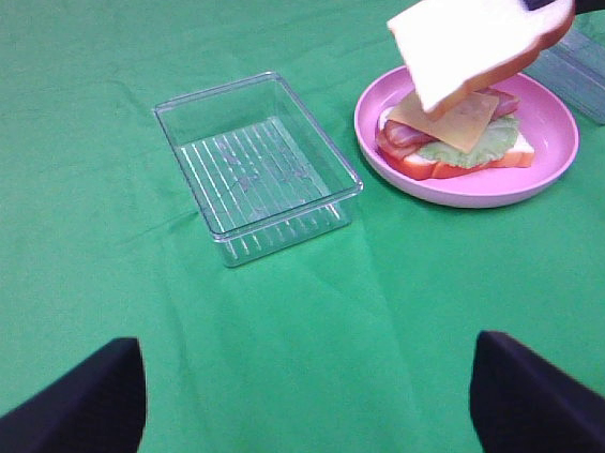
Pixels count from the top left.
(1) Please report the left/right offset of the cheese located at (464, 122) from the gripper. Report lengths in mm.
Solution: Best guess: 153 mm to the right.
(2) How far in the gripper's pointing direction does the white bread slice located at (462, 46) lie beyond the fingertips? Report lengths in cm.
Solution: 30.4 cm ahead.
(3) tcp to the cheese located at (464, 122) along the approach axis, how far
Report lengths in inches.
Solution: 15.6 in.
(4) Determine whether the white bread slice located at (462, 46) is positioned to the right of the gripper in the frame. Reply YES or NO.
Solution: YES
